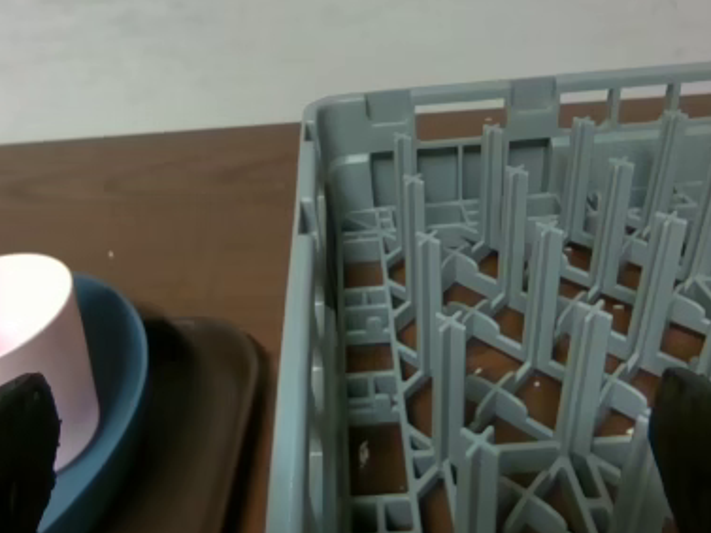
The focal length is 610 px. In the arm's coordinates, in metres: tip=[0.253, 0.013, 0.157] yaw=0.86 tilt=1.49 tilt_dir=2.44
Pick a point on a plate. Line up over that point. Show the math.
Plate: pixel (91, 477)
Going straight down, the gripper lands: below the picture
Error right in the picture ≈ -0.108 m
Error up in the picture ≈ 0.084 m
Picture right, in the arm's axes = (cos(yaw), sin(yaw)) = (cos(0.86), sin(0.86)) = (0.652, 0.758)
Picture up, in the arm's axes = (-sin(yaw), cos(yaw)) = (-0.758, 0.652)
Move = error right × picture right + error up × picture up = -0.108 × (0.652, 0.758) + 0.084 × (-0.758, 0.652) = (-0.134, -0.027) m
New position = tip + move = (0.253, 0.013) + (-0.134, -0.027) = (0.119, -0.014) m
Distance to move = √((-0.134)² + (-0.027)²) = 0.137 m
Lined up before the move (within 0.02 m)? 0.137 ≥ 0.02, so no
